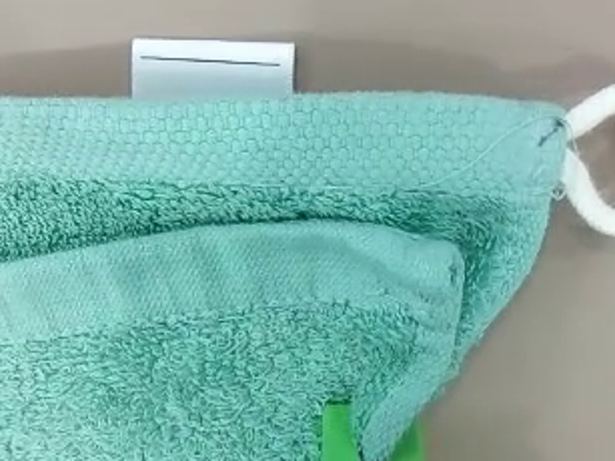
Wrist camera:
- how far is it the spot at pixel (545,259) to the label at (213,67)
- 7.6 cm.
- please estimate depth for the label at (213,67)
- 13.4 cm.
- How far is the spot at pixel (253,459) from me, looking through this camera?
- 14.2 cm.
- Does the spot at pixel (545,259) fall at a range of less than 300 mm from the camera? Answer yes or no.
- Yes.
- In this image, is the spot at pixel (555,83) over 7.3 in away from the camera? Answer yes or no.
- No.
